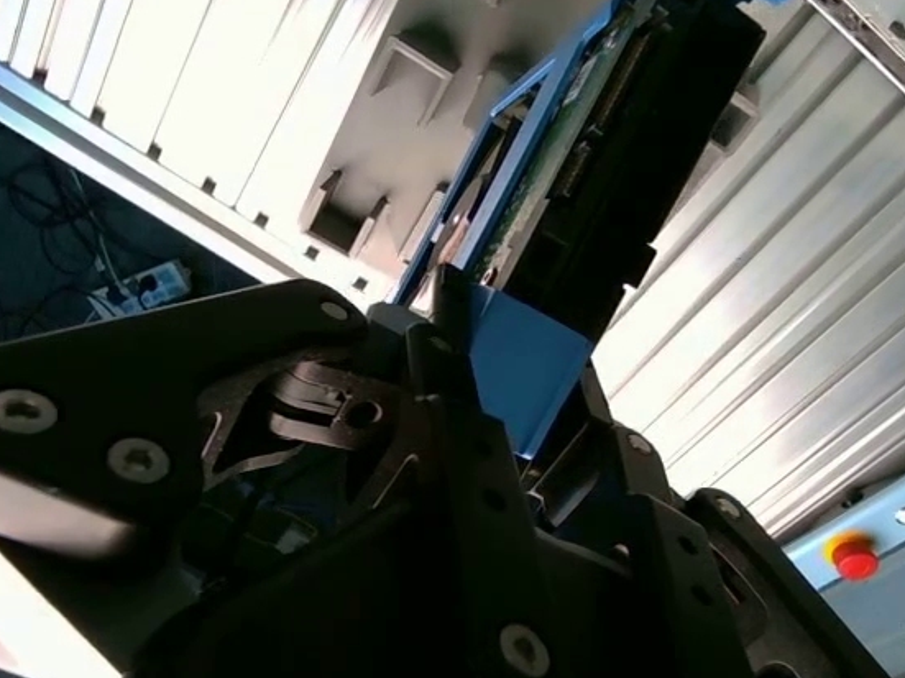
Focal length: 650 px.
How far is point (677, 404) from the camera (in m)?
0.491
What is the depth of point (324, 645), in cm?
6.5
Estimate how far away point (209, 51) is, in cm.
38.9
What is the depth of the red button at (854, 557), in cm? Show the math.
Actual size ~ 2.9 cm
Edges: (846, 541), (865, 578)
Size in pixels = sqrt((865 - 846)**2 + (578 - 541)**2) = 42 px
Depth = focal length * actual size / size in pixels = 650 * 2.9 / 42 = 44.9 cm
